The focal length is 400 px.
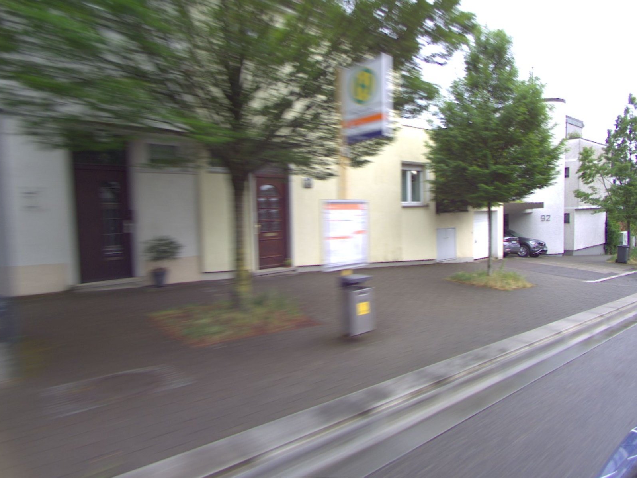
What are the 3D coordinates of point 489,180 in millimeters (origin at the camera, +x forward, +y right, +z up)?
(10666, 4657, 1534)

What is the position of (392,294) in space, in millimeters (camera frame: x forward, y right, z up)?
(8534, 1603, -1146)

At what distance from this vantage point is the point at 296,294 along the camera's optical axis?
26.2 ft

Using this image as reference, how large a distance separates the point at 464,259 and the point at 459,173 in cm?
682

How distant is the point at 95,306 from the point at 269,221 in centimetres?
560

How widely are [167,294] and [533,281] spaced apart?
32.2 ft

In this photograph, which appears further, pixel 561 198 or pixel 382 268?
pixel 561 198

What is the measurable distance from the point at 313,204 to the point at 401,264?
4215 millimetres

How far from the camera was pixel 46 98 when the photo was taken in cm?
349

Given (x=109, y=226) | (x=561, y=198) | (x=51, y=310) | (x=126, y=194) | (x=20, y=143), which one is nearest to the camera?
(x=51, y=310)

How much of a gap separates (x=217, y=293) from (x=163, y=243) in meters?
1.85

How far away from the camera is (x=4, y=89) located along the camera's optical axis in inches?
128

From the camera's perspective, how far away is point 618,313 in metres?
7.14

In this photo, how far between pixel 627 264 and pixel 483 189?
12.9 m

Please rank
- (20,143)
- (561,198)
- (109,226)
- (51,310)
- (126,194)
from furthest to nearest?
(561,198) > (109,226) > (126,194) > (20,143) > (51,310)

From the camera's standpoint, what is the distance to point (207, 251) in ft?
29.6

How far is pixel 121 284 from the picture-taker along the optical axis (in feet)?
26.0

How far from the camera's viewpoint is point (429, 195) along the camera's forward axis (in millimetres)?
14464

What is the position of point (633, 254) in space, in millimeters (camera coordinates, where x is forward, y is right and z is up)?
(20376, 16530, -783)

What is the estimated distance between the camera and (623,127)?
1912cm

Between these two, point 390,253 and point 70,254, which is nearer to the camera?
point 70,254

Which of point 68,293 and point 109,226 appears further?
point 109,226

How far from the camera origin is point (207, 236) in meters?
8.98
